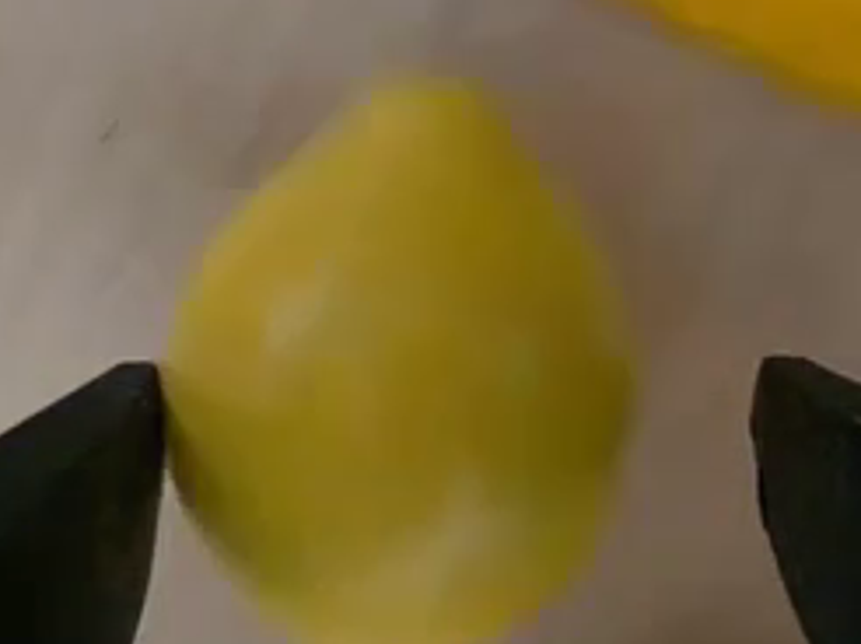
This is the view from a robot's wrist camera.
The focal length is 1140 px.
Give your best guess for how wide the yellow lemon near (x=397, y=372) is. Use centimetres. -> approximately 4.5 centimetres
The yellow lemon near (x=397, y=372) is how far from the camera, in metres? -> approximately 0.097 metres
